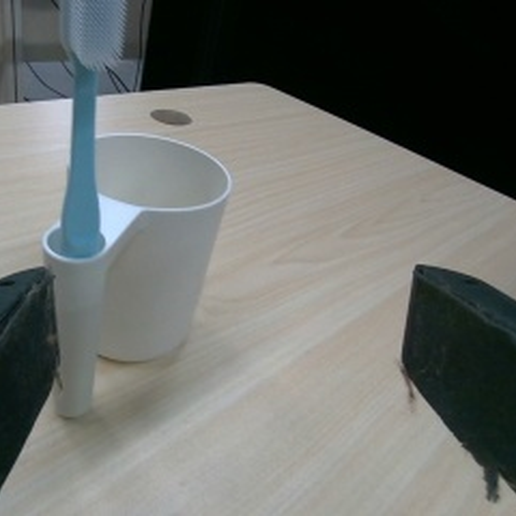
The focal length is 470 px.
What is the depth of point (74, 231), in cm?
14.5
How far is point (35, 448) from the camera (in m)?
0.196
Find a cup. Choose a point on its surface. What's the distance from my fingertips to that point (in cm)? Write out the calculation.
Where the fingertips would meet: pixel (235, 289), depth: about 11.4 cm
Cup: pixel (127, 291), depth: about 21.0 cm
Ahead = object depth - fingertip depth = 21.0 - 11.4 = 9.6 cm
Right of the fingertips: about -4.0 cm
Down from the fingertips: about 0.7 cm
Straight-line distance = sqrt(ahead^2 + right^2 + down^2) = sqrt(9.6^2 + (-4.0)^2 + 0.7^2) = 10.4 cm
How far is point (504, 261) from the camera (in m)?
0.407
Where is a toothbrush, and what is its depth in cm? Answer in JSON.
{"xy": [80, 222], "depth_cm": 14.4}
